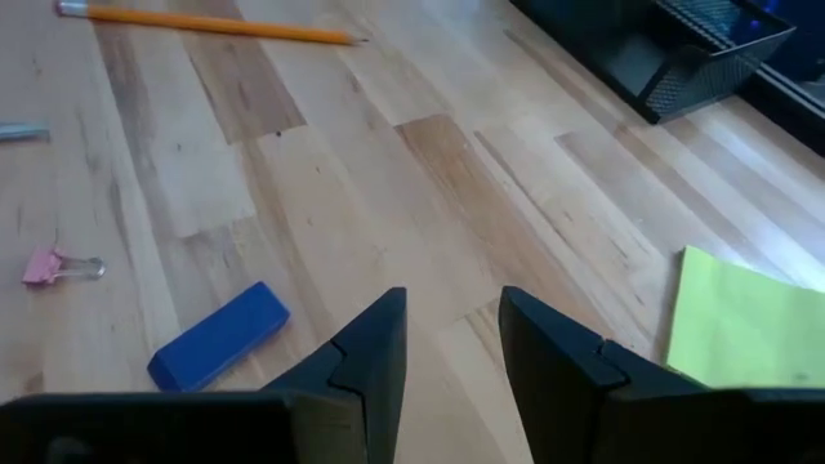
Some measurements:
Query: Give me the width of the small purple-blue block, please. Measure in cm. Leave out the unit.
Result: 2.0
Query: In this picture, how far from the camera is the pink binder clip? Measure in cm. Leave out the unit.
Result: 16.4
